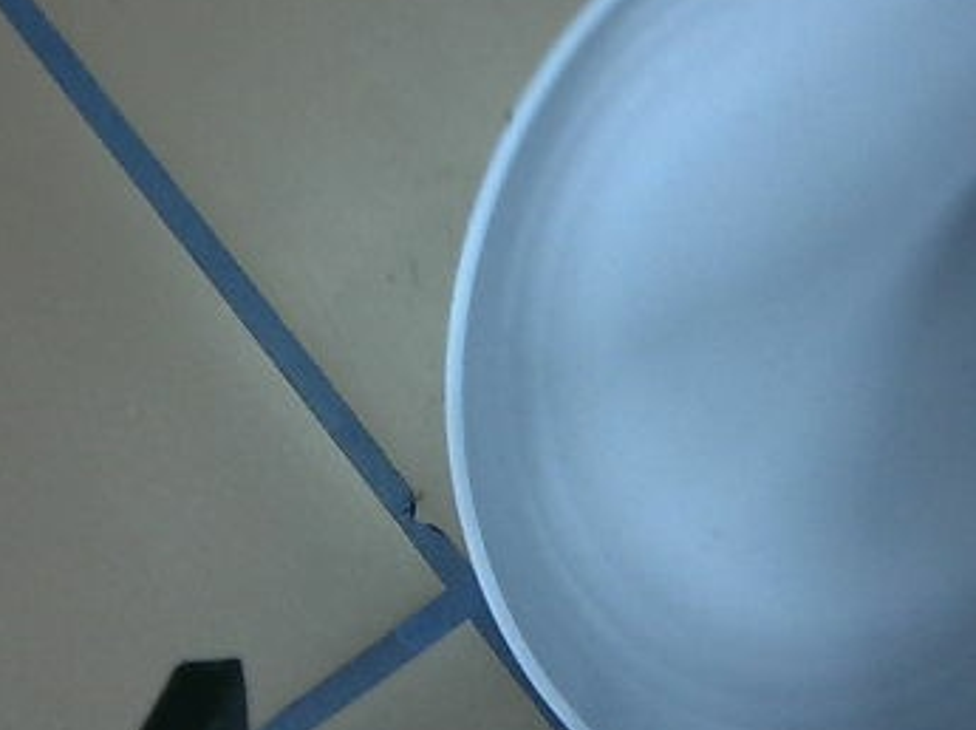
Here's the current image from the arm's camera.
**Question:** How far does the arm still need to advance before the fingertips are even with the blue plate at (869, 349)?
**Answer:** About 15.9 cm along the axis.

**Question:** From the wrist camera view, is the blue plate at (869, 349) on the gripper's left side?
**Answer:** nope

